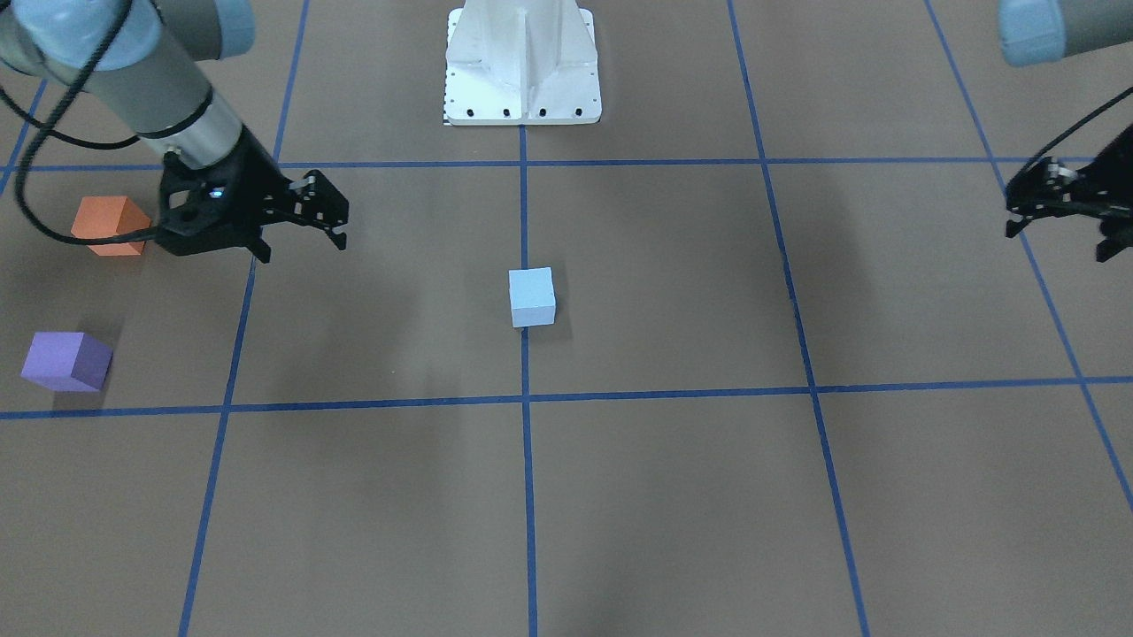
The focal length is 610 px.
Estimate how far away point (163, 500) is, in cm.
75.6
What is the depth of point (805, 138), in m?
1.050
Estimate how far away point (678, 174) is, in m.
1.008
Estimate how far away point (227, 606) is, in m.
0.716
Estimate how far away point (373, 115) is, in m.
1.018
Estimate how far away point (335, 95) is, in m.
1.034
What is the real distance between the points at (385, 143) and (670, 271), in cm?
51.0
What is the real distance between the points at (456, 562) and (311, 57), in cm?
88.2
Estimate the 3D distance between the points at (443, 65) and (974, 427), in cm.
100.9
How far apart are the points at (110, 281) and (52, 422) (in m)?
0.208
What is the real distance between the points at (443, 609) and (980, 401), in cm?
78.1
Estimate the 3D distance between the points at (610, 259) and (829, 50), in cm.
62.2
